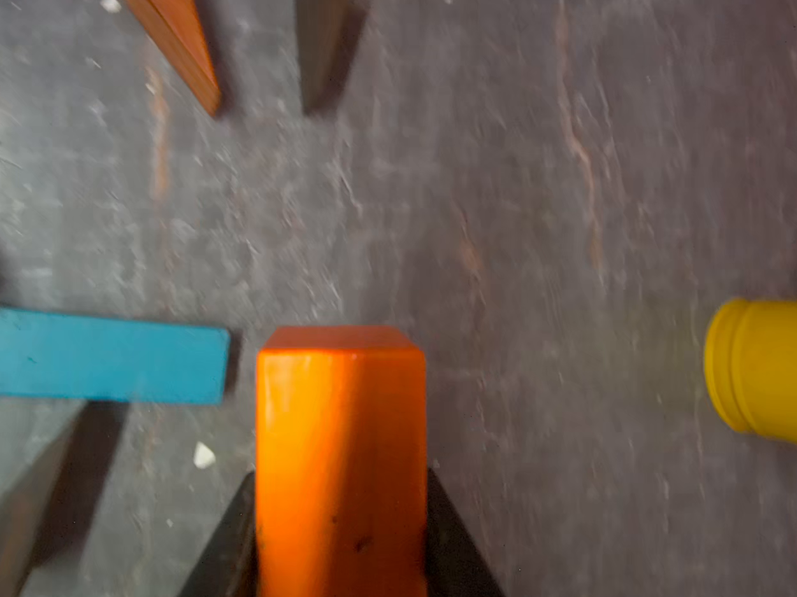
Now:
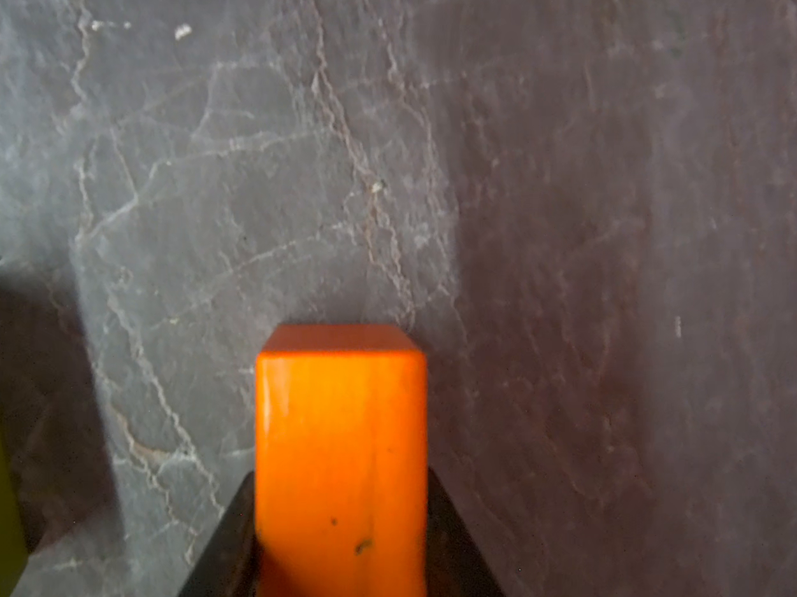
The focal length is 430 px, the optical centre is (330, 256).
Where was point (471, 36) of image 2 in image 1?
[534, 481]
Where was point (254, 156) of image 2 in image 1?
hidden
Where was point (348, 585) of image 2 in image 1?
moved
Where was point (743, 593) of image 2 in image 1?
out of view
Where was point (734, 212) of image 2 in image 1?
[631, 583]
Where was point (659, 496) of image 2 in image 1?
out of view
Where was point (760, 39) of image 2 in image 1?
[650, 498]
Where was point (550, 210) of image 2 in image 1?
[552, 566]
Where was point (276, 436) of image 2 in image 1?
moved
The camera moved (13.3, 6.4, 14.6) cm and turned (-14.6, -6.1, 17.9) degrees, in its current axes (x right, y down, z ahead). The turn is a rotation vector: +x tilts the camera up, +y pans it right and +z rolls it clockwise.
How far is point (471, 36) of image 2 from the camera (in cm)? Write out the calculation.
Match in image 1: (534, 481)
Lens distortion: small, but non-square pixels can throw off triangulation
Depth by eye ~ 11.0 cm
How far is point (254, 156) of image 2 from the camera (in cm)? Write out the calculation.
Match in image 1: hidden, so can't triangulate
Depth by eye ~ 9.9 cm
